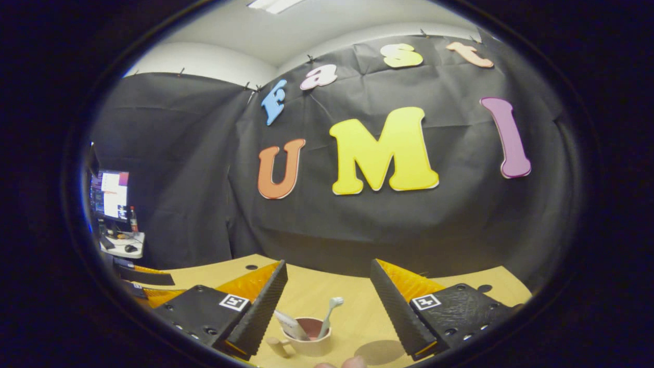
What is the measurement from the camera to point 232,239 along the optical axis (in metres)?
0.93

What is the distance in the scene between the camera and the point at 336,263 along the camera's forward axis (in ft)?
1.79

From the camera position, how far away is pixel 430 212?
40.7 cm

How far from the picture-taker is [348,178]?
22.66 inches

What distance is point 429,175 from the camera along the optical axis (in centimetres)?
42.3

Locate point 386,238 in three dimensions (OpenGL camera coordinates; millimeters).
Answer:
(184, -189, -466)

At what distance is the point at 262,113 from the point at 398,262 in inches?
46.80

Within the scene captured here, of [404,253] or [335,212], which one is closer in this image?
[404,253]

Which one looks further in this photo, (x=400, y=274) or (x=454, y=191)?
(x=454, y=191)

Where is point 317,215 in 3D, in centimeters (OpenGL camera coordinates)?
(-3.5, -13.5, -61.4)

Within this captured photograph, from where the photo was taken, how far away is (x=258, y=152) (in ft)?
3.02

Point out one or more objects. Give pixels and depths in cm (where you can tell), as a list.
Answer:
- wooden table (355, 308): 31.8 cm
- monitor (113, 194)
- white toothbrush (332, 304)
- toothpaste tube (290, 325)
- pale pink cup (310, 345)

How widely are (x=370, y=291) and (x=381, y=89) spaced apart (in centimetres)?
84.2

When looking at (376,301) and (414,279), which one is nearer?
(414,279)

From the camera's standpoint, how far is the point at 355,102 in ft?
2.00

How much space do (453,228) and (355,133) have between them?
0.50 m

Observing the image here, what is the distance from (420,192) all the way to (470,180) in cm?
16.7

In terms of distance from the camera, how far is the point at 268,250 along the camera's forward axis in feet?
2.42
